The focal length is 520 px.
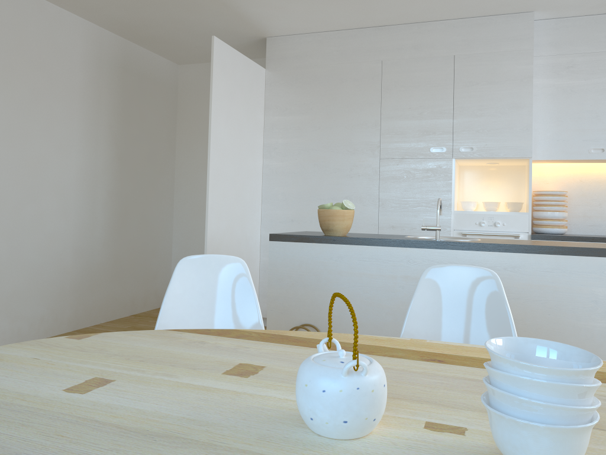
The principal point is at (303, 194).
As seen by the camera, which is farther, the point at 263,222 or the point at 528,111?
the point at 263,222

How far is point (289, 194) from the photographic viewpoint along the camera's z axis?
4768 millimetres

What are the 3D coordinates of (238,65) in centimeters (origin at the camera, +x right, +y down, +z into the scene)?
(-54, -108, 438)

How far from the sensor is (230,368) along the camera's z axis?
1137mm

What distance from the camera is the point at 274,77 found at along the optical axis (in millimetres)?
4865

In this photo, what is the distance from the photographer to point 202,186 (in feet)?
19.0

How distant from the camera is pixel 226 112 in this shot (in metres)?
4.20

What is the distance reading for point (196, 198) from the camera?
5.79 meters

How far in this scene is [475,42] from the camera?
14.0ft

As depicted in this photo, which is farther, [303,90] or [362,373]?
[303,90]

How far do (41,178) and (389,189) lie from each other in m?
2.83

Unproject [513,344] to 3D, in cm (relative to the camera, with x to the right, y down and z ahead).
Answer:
(32, 23, 81)

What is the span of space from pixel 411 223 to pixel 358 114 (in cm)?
105

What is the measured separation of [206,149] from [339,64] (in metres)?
1.90

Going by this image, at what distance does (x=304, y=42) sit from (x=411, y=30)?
967 mm

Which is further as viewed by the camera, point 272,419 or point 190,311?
point 190,311

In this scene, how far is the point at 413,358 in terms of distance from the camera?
1.26m

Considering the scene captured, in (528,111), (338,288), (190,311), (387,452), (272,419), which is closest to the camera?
(387,452)

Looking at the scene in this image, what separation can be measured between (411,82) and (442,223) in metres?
1.21

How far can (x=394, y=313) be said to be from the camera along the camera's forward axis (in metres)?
2.61

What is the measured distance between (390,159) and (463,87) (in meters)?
0.83

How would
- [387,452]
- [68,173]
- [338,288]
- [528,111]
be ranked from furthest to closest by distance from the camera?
[68,173] → [528,111] → [338,288] → [387,452]

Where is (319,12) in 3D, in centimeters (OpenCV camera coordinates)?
(14, -148, 428)
